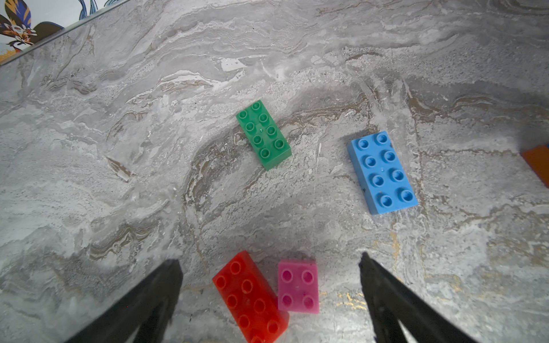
### Which side of the light blue brick at x=387, y=191 needs a block so the pink lego brick at x=298, y=273 can't slide sideways into it, right or left, from the camera's view?
left

### If the light blue brick at x=387, y=191 and the green brick at x=269, y=143 were both pushed rightward across the camera's view, which of the green brick at x=269, y=143 or the light blue brick at x=387, y=191 would be in the lead?
the light blue brick

